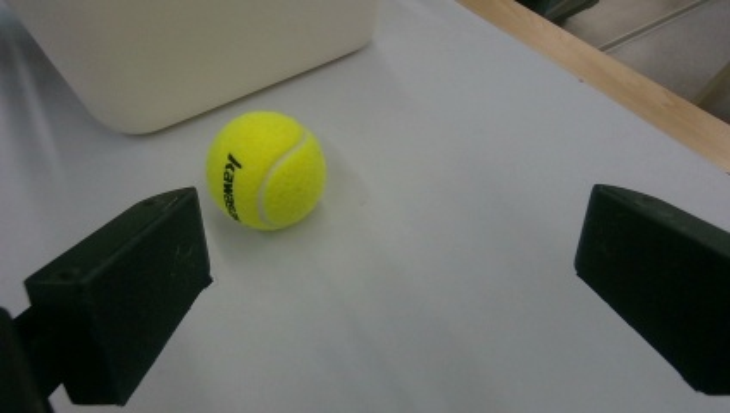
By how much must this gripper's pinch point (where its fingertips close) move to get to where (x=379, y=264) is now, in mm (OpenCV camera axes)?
(0, 28, 112)

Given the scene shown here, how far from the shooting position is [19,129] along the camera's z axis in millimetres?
272

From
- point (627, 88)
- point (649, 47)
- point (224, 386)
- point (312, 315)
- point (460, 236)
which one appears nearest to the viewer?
point (224, 386)

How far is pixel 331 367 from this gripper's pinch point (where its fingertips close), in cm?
11.1

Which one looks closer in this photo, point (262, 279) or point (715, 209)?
point (262, 279)

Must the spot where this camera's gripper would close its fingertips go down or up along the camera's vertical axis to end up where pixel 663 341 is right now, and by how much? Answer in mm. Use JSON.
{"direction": "down", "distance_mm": 19}

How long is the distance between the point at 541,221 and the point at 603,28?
194.6 centimetres

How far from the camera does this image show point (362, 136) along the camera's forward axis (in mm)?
285

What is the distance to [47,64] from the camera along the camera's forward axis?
315 millimetres

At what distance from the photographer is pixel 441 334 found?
0.664 ft

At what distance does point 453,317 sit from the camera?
0.683ft

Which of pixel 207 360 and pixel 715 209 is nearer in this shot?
pixel 207 360

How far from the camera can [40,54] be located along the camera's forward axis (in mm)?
322

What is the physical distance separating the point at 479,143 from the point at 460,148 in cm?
1.7

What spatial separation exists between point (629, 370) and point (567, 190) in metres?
0.121

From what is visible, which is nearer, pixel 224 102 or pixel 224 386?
pixel 224 386

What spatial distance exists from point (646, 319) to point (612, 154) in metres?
0.265

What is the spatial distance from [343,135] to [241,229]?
0.346 ft

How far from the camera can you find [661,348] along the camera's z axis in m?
0.071

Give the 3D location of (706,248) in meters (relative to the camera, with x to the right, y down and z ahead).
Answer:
(0.058, 0.007, 0.063)

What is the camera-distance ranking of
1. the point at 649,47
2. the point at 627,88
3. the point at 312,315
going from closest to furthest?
the point at 312,315 → the point at 627,88 → the point at 649,47

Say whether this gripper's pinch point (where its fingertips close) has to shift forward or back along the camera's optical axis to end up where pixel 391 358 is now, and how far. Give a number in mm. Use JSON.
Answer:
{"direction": "forward", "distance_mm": 81}

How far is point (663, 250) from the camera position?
0.229 ft

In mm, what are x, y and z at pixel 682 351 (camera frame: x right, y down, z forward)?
(57, 26, 67)

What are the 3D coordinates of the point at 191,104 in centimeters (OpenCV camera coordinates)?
(-12.4, -7.3, 26.7)

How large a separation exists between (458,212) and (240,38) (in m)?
0.190

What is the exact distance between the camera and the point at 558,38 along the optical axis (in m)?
0.418
